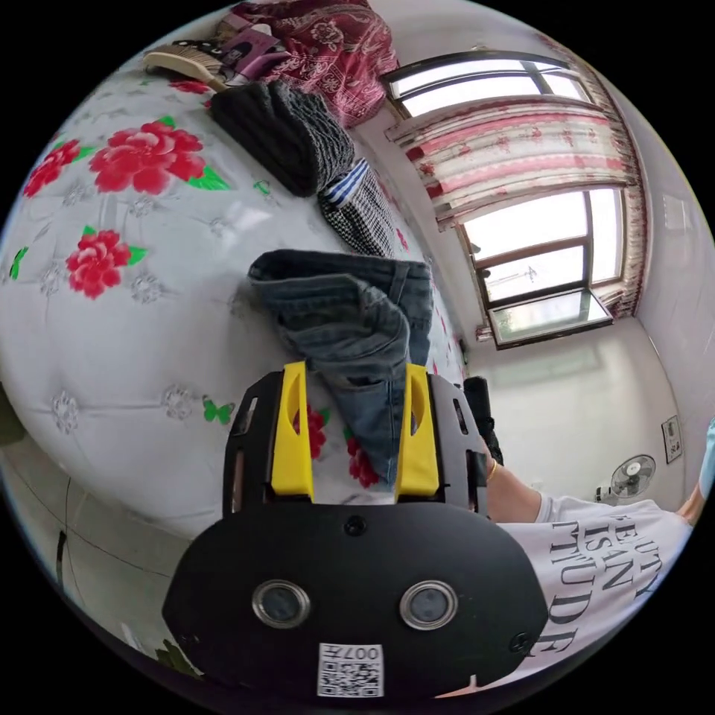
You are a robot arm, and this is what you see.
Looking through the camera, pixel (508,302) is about 2.41 meters away.
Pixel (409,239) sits 1.43 meters from the camera.
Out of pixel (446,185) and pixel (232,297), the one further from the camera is pixel (446,185).
